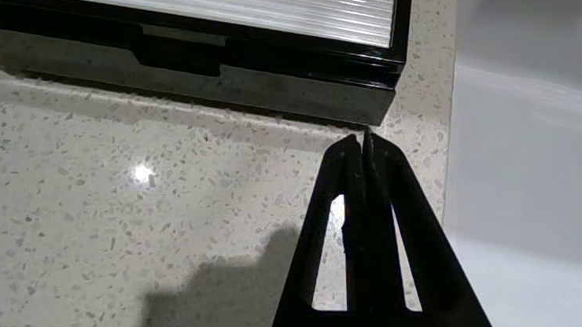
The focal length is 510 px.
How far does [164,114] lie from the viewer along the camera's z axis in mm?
303

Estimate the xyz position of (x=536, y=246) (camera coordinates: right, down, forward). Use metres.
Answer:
(0.213, 0.072, 0.429)

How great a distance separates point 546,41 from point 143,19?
1.129ft

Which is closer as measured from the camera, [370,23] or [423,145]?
[370,23]

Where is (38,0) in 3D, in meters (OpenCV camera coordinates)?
(-0.117, -0.076, 0.248)

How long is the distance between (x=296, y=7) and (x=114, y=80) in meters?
0.110

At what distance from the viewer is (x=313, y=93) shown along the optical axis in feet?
0.870

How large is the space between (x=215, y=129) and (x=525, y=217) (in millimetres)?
293

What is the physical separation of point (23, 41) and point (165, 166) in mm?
92

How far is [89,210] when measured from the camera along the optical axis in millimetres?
282

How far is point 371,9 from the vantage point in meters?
0.255

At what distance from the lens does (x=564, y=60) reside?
17.67 inches

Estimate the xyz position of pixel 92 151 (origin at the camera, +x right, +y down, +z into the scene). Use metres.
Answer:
(-0.110, -0.006, 0.294)

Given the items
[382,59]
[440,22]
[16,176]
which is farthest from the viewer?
[440,22]

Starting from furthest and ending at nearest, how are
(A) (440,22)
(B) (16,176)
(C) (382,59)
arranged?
(A) (440,22), (B) (16,176), (C) (382,59)

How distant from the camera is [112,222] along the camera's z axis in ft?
0.919

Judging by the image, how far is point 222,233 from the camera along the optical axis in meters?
0.280

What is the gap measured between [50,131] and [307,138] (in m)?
0.145

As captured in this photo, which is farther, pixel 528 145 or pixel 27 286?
pixel 528 145

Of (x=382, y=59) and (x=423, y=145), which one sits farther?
(x=423, y=145)

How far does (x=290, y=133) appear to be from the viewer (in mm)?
302

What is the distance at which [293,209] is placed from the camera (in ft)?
0.937

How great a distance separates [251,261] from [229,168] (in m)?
0.054
